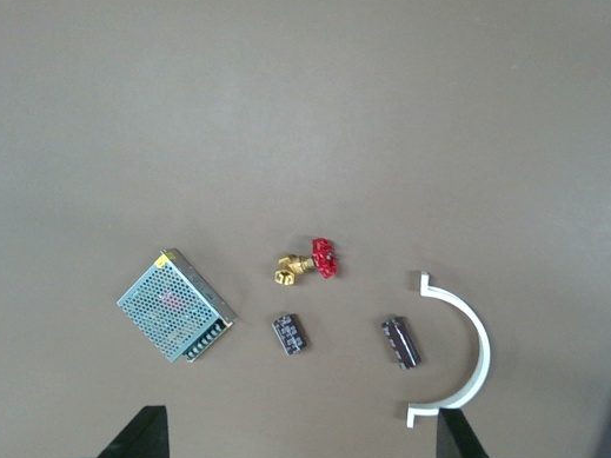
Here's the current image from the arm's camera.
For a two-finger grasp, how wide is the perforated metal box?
For the perforated metal box, the width is 127 mm.
